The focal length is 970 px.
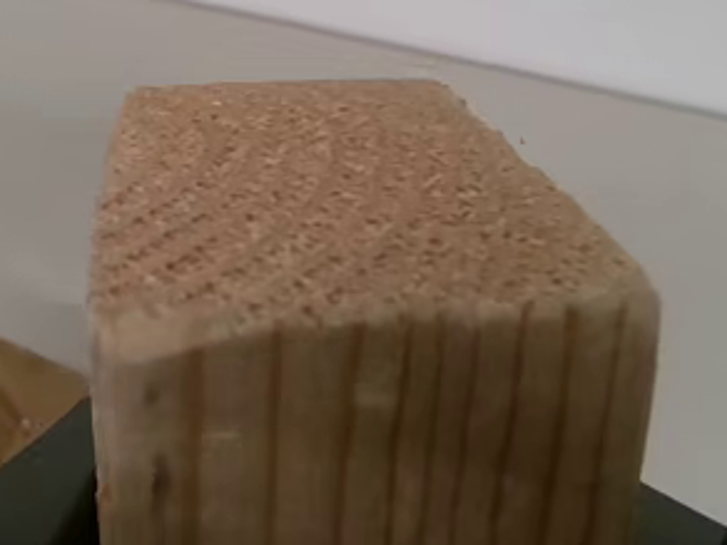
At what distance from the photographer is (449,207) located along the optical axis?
3.19 inches

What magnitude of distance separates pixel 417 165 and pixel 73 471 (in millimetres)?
42

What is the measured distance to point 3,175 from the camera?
59.0 cm

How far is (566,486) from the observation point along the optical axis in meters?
0.07

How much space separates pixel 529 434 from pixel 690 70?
571 millimetres

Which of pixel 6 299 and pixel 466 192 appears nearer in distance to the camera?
pixel 466 192

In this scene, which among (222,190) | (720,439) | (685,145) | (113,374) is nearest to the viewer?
(113,374)

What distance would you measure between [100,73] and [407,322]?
0.61 m

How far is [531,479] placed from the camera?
6.9 cm

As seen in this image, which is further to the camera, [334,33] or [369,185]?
[334,33]

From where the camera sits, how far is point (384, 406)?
6.6 centimetres

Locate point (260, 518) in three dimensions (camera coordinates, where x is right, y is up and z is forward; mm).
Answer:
(-7, -17, 67)

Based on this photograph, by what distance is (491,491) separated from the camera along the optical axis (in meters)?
0.07

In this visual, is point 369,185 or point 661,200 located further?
point 661,200

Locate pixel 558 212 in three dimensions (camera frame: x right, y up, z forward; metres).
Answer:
(0.016, 0.005, 0.082)

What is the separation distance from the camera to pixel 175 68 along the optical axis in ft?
2.05

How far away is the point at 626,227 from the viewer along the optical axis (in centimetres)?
56.8

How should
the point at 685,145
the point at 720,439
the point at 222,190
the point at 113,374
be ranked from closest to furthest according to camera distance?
the point at 113,374 → the point at 222,190 → the point at 720,439 → the point at 685,145

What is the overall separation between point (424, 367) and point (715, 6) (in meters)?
0.55

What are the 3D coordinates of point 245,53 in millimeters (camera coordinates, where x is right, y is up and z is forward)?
(-79, 146, 637)

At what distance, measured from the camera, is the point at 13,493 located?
75 mm

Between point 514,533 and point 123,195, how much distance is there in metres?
0.04

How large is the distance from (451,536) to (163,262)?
0.094 feet
